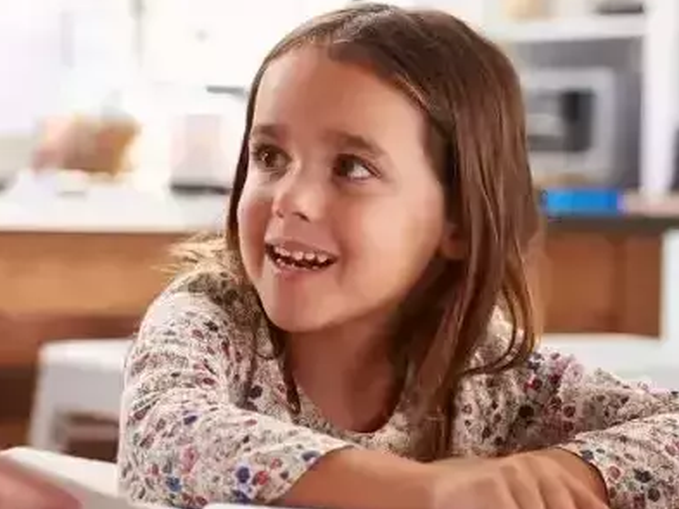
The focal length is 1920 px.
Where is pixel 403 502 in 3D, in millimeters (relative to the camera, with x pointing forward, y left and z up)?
(1000, -32, -128)

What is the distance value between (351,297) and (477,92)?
202 millimetres

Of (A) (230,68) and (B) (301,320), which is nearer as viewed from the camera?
(B) (301,320)

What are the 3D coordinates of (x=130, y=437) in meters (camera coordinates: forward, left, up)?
(1.17, 0.13, -0.11)

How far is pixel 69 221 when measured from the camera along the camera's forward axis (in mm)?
2577

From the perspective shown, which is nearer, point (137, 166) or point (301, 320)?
point (301, 320)

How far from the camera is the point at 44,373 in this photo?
7.97ft

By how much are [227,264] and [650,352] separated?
1.19 m

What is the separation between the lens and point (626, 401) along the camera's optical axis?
1.36 meters

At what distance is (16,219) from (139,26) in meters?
3.13

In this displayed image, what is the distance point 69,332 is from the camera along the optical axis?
8.56 ft

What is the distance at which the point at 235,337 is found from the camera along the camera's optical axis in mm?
1371

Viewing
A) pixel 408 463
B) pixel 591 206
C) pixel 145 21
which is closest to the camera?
pixel 408 463

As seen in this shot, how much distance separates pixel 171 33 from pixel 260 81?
421cm

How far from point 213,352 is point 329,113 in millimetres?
213

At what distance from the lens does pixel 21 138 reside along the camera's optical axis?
3.28m

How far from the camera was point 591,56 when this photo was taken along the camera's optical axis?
219 inches

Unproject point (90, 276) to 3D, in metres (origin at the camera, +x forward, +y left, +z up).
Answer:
(2.62, 0.34, -0.03)

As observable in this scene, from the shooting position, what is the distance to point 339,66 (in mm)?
1426

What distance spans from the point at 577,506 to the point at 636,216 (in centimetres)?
185

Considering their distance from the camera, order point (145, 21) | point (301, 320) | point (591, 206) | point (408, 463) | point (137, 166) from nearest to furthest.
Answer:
point (408, 463) → point (301, 320) → point (591, 206) → point (137, 166) → point (145, 21)

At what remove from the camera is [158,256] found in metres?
2.66
